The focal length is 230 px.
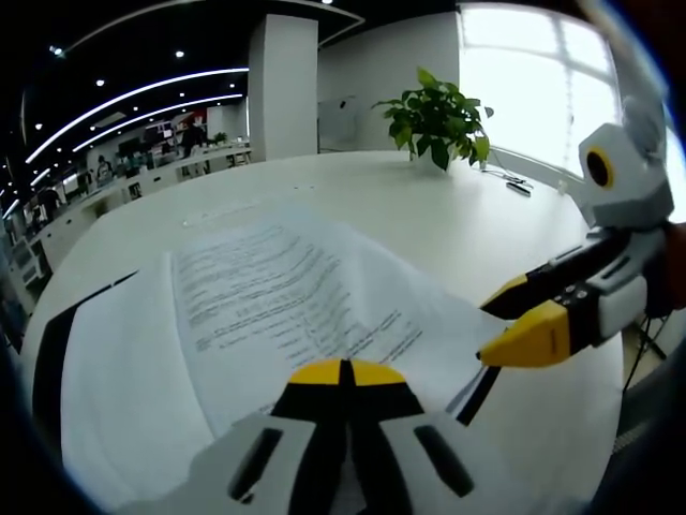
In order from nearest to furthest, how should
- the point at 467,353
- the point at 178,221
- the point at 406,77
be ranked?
1. the point at 467,353
2. the point at 178,221
3. the point at 406,77

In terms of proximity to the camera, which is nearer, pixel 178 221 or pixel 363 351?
pixel 363 351

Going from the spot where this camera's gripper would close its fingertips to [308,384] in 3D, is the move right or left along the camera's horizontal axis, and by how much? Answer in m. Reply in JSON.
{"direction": "left", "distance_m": 0.018}

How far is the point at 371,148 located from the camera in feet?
8.92

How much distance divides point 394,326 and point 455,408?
6.6 cm

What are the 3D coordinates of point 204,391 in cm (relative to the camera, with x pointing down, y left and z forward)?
(7.6, 8.1, 9.3)

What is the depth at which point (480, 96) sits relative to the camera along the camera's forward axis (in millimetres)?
1520

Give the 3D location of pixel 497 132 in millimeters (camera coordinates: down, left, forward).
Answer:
(-1226, -1494, 1581)

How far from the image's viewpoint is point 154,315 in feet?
0.45

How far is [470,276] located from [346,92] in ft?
11.21

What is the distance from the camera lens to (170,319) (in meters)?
0.14

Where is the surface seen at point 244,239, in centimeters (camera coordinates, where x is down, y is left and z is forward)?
(-2.1, 11.6, 24.3)

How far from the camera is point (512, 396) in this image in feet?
0.31

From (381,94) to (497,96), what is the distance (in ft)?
4.79

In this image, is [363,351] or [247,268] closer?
[363,351]

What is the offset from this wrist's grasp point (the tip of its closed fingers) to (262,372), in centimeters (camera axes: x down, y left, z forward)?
(0.6, 5.1, -0.6)

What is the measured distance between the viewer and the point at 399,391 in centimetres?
7.3

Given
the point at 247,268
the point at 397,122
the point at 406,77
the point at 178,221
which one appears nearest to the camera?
the point at 247,268

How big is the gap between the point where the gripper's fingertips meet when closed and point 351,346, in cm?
1.3

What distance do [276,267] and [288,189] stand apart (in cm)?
31.1

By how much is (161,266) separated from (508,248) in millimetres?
442

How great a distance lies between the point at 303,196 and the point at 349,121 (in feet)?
9.73

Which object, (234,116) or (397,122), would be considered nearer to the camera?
(397,122)

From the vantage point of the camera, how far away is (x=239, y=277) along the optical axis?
182 mm

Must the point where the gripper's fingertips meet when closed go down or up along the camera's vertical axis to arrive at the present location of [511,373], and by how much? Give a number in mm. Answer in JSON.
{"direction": "down", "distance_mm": 22}

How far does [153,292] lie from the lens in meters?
0.16

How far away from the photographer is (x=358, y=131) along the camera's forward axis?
2.76m
